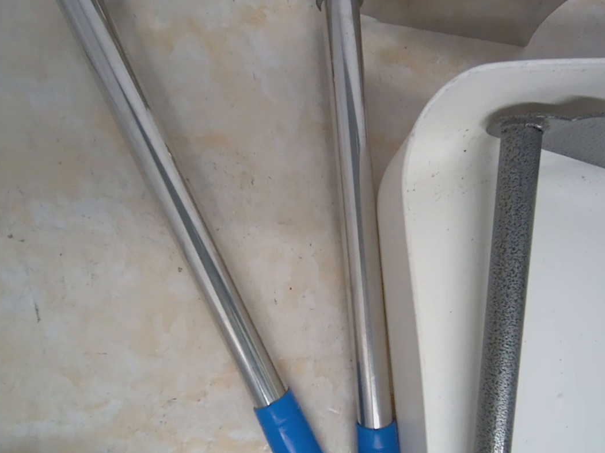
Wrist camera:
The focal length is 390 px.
Question: Next, the distance between the surface at (333, 118) and the surface at (433, 314). I need it in centimeters. Roughly is fine. Reply in plain English.
Answer: The distance separating the surface at (333, 118) and the surface at (433, 314) is roughly 13 cm.

Question: Guess how far the surface at (491, 265) is from the lens. I need it in centimeters. Roughly is fine. Reply in plain English.
Answer: Seen from the camera, the surface at (491, 265) lies at a depth of 21 cm.

Question: Measure the straight-line distance from the surface at (496, 422) to the surface at (491, 265). I need it in centimeters. Roughly is fine. Reply in plain English.
Answer: The Euclidean distance from the surface at (496, 422) to the surface at (491, 265) measures 8 cm.

Question: If I'm looking through this camera, how far away is the surface at (433, 314)? I need it in centimeters. Roughly is fine. Reply in plain English.
Answer: The range from the camera to the surface at (433, 314) is 25 cm.

Question: Quick one: depth of the surface at (228, 198)? I need it in centimeters. Roughly is fine. Reply in plain English.
Answer: The surface at (228, 198) has a depth from the camera of 24 cm.

Question: For this image, determine the depth of the surface at (333, 118). I need it in centimeters. Roughly is fine. Reply in plain English.
Answer: In camera coordinates, the surface at (333, 118) has a depth of 23 cm.

Question: How far does the surface at (496, 422) lie from the point of view of this shot? I need it in centimeters. Roughly is fine. Reply in plain English.
Answer: Along the camera's viewing axis, the surface at (496, 422) is 20 cm out.

Question: Camera distance of the surface at (468, 318)? I need it in centimeters. Roughly is fine. Reply in plain English.
Answer: The distance between the lens and the surface at (468, 318) is 25 cm.

